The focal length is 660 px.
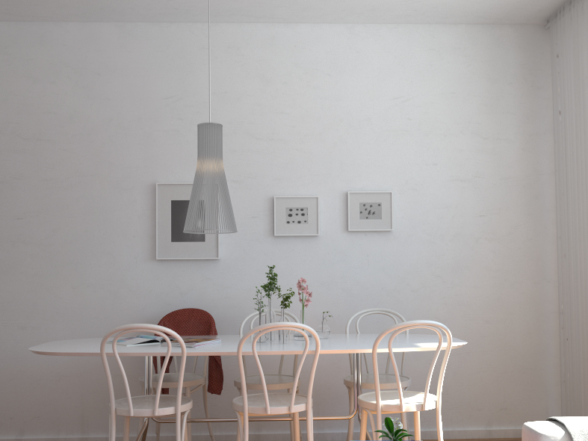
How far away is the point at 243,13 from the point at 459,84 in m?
1.59

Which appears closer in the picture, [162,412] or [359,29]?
[162,412]

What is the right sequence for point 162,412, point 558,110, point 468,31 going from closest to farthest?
point 162,412, point 558,110, point 468,31

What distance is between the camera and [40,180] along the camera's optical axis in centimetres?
456

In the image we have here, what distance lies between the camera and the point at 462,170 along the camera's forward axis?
15.4ft

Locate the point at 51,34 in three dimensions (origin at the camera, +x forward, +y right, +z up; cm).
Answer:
(466, -168, 128)

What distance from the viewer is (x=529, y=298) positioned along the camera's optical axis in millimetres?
4621

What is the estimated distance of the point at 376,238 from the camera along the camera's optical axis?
4618 millimetres

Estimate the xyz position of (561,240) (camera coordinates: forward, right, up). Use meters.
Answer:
(4.39, 1.78, -0.13)

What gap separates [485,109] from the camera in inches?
186

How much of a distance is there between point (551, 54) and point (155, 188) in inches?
113

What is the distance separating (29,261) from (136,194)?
86 cm

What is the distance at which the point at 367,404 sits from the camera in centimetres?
316

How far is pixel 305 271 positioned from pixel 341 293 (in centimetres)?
29

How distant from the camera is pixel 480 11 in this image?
4552 mm

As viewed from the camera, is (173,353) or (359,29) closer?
(173,353)

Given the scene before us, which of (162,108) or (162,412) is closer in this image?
(162,412)

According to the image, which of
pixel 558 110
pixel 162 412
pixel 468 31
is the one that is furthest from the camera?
pixel 468 31

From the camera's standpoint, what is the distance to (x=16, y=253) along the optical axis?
14.8 ft

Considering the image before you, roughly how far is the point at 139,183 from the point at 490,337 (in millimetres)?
2662

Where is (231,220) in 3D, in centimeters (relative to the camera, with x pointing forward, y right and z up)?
(355, -33, 0)

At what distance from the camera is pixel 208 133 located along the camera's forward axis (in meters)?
3.58

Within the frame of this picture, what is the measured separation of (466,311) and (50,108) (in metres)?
3.21
